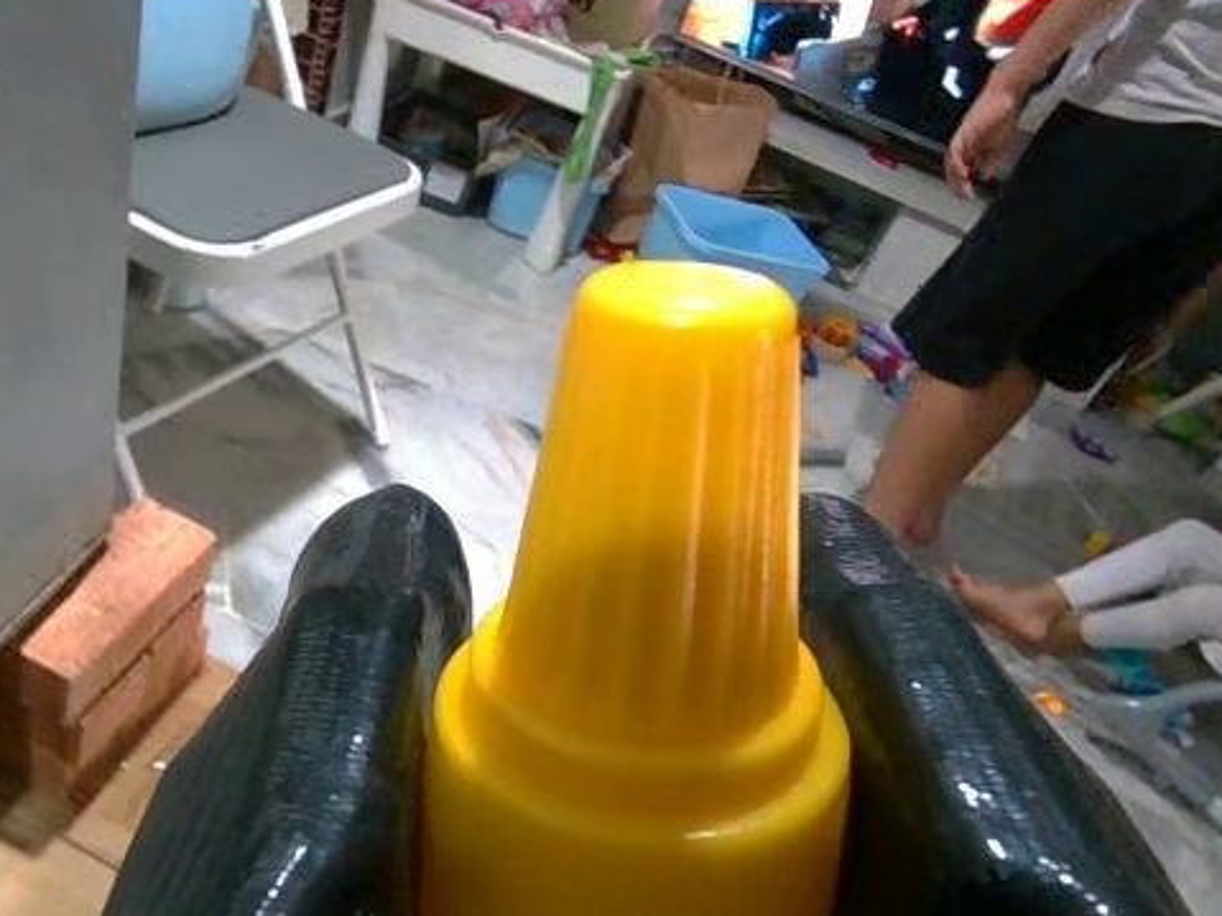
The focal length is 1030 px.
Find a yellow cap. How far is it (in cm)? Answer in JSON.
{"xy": [639, 623], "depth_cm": 6.2}
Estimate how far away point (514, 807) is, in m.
0.065
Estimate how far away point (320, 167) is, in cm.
106.5
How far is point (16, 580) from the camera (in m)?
0.737
